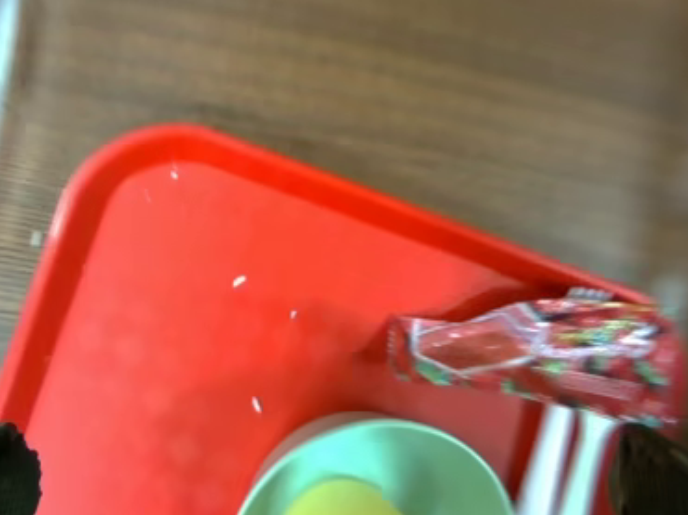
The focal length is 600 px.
<question>Using the camera's axis convention (x right, y up, z backward), give the vector in centimetres that goes from the gripper's fingertips to the red wrapper.</question>
<answer>(12.3, -1.8, -18.5)</answer>
